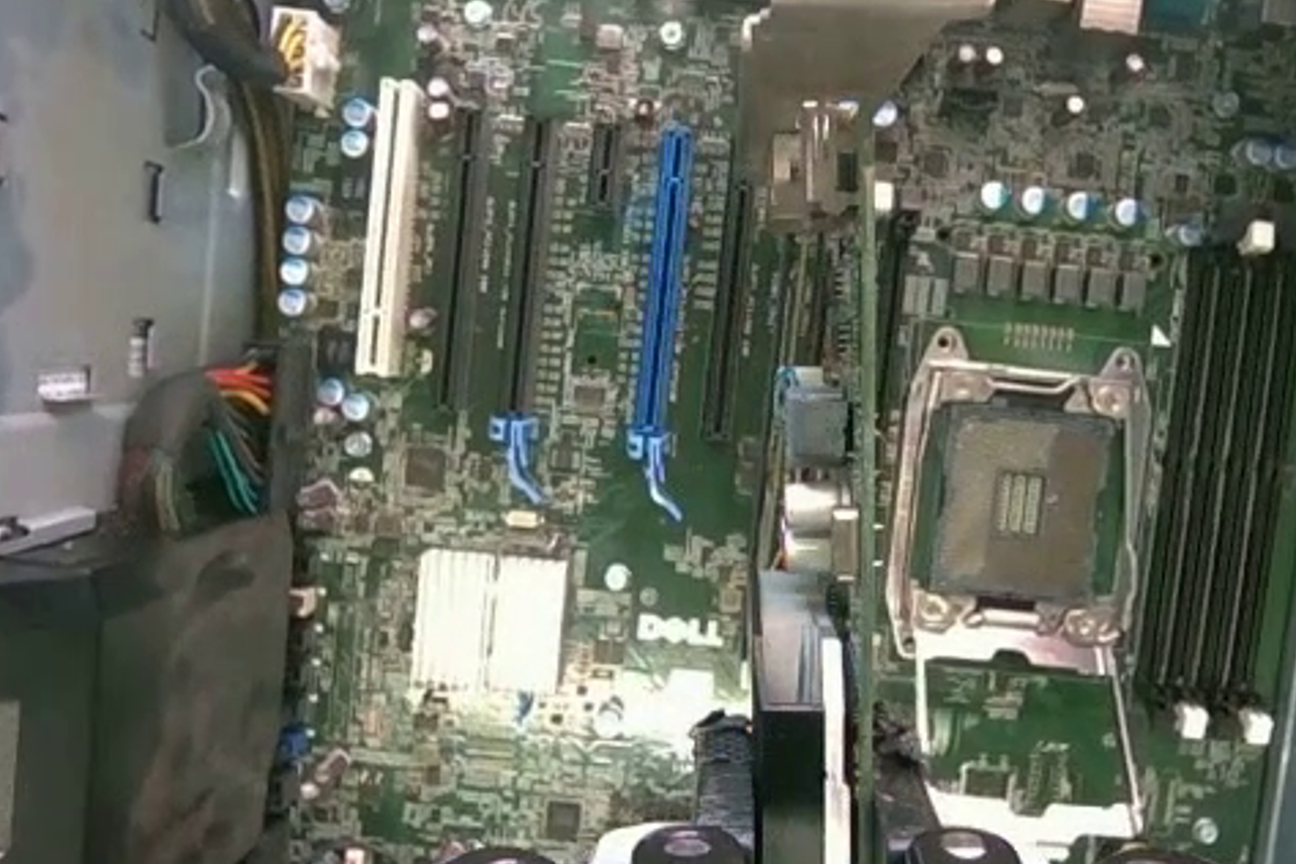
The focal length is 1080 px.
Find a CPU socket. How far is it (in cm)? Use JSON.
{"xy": [1021, 460], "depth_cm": 33.2}
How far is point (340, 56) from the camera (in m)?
0.319
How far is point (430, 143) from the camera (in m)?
0.321
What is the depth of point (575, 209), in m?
0.325
